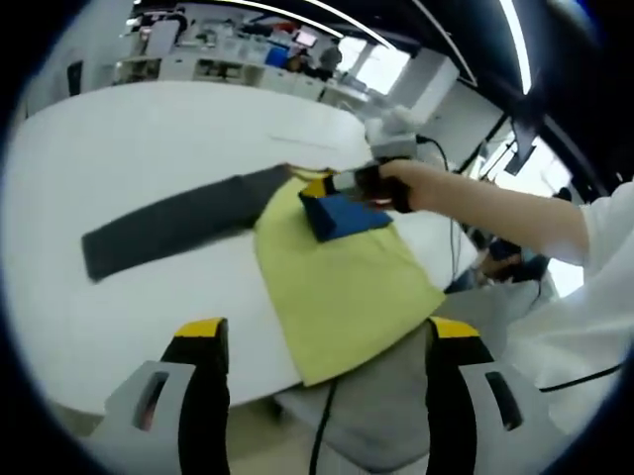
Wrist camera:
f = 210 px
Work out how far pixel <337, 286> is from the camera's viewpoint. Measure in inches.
That's 12.8 in.
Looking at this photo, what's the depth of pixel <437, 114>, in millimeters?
Somewhere near 4080 mm.
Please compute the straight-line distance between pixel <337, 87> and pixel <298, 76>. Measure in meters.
It comes to 0.700 m.
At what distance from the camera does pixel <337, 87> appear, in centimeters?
Close to 240.8 cm.
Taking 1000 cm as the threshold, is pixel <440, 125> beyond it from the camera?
no
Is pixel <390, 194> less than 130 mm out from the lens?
no
